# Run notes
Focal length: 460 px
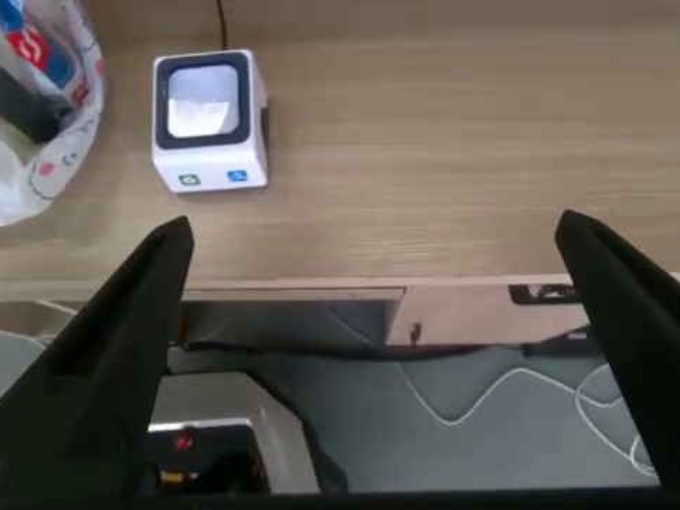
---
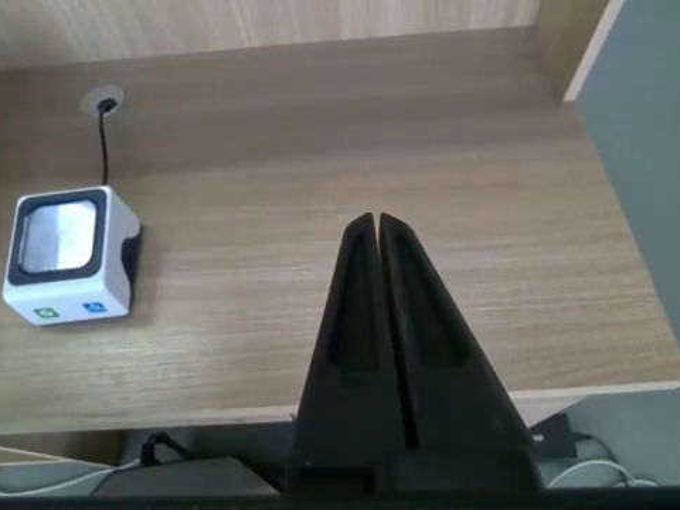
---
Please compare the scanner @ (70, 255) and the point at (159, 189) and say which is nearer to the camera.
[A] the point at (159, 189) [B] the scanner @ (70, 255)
[B] the scanner @ (70, 255)
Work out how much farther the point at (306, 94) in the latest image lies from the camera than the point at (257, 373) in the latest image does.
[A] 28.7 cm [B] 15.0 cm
[B] 15.0 cm
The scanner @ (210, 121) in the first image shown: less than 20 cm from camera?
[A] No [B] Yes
[A] No
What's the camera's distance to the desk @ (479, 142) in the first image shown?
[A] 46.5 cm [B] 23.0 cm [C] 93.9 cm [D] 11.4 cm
[A] 46.5 cm
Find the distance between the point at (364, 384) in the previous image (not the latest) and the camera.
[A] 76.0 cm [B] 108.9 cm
[B] 108.9 cm
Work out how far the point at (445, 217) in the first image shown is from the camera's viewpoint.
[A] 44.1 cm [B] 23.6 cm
[A] 44.1 cm
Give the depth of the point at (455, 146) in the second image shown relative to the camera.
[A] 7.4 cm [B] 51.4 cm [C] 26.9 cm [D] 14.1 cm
[B] 51.4 cm
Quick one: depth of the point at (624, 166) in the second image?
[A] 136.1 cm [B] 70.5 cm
[A] 136.1 cm
